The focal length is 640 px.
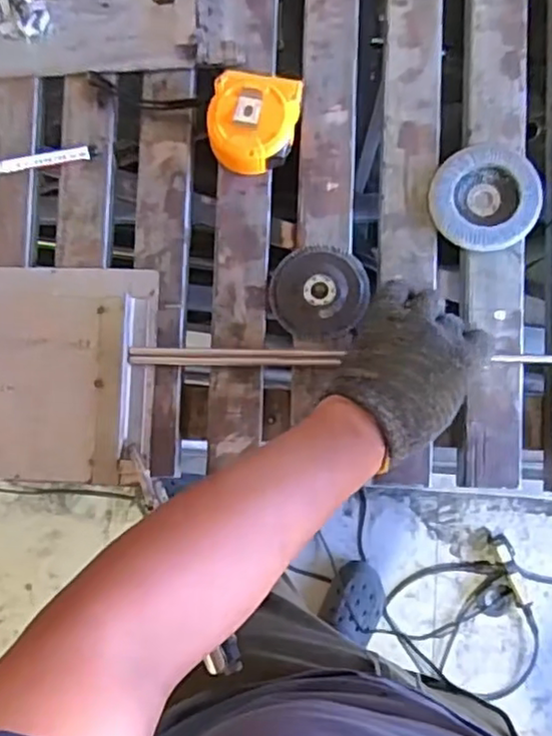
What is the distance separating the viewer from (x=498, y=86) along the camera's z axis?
0.633m

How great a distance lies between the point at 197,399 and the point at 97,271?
151mm

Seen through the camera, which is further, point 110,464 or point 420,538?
point 420,538

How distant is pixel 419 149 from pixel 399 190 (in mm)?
42

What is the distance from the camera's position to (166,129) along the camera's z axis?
626 millimetres

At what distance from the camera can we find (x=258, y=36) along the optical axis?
2.106ft

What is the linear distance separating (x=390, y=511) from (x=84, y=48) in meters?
1.094

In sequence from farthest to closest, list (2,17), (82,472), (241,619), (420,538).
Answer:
(420,538), (2,17), (82,472), (241,619)

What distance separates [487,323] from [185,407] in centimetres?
28.5

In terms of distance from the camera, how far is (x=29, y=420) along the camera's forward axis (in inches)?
22.47

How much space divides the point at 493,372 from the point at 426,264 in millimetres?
113

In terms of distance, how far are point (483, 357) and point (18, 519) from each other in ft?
3.974

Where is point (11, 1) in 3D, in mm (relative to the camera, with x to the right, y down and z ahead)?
(-251, -343, 631)

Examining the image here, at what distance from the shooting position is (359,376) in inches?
19.51

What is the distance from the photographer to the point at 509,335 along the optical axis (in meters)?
0.594

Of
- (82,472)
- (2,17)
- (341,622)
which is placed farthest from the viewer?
(341,622)

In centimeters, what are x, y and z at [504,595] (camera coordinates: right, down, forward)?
(48.2, 48.4, 135.7)

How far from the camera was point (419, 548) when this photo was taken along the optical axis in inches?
55.92

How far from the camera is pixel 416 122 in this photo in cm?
63.0

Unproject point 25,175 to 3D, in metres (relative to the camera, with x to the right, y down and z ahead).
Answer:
(-0.238, -0.180, 0.614)

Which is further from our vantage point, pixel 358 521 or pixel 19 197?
pixel 358 521

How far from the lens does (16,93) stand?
0.630 m

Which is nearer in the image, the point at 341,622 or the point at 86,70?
the point at 86,70
